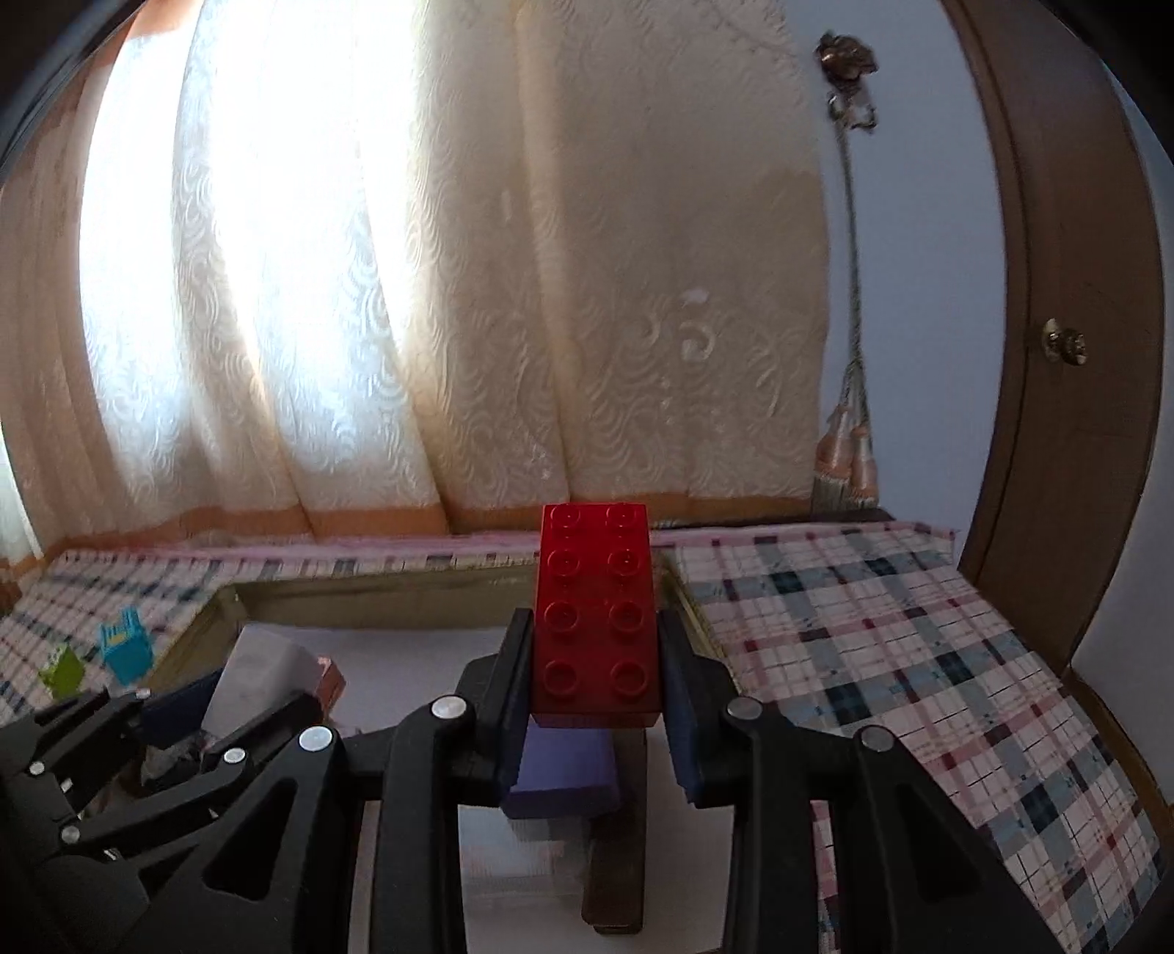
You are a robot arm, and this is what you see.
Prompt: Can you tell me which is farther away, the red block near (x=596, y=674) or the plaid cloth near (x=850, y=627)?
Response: the plaid cloth

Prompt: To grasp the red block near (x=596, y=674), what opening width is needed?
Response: 0.029 metres

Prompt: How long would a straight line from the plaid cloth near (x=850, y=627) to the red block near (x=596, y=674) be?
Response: 0.211 metres

